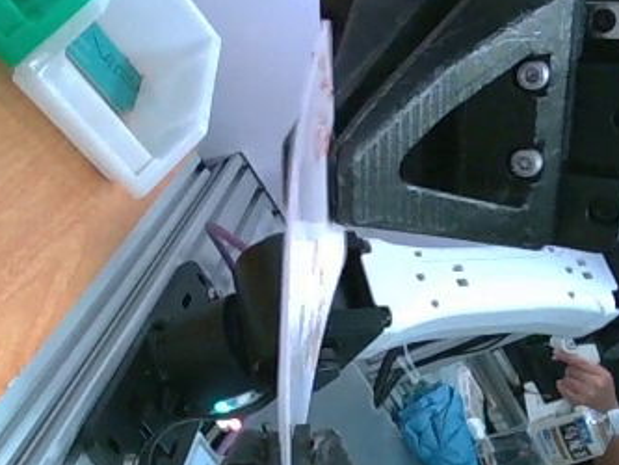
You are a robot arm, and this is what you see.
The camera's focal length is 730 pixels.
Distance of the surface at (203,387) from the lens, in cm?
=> The estimated depth of the surface at (203,387) from the camera is 44.9 centimeters.
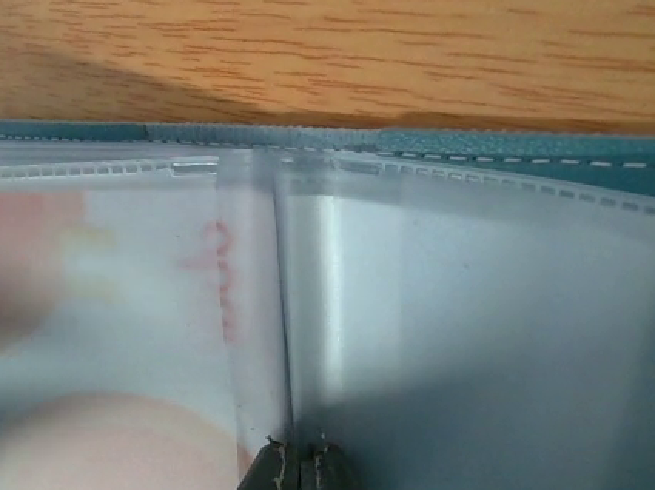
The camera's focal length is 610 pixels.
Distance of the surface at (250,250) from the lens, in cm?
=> The estimated depth of the surface at (250,250) from the camera is 8.8 centimeters.
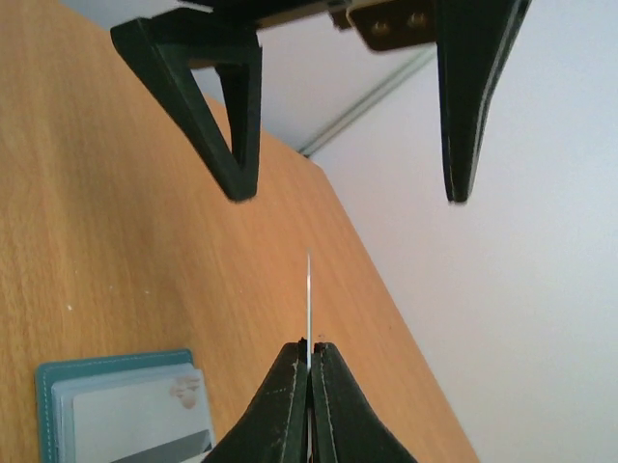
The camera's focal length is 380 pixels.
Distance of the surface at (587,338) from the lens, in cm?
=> The estimated depth of the surface at (587,338) from the camera is 59.0 centimeters.
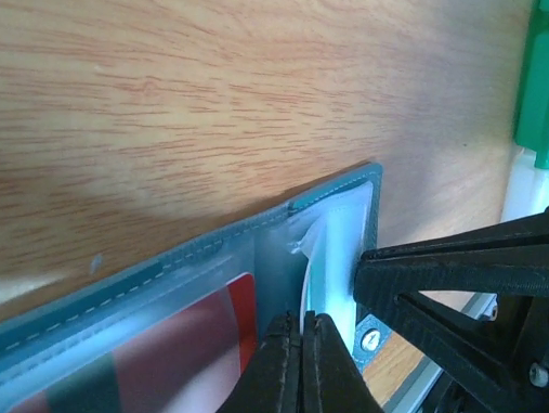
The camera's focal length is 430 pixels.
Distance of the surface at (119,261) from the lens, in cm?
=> The estimated depth of the surface at (119,261) from the camera is 8.4 centimeters.
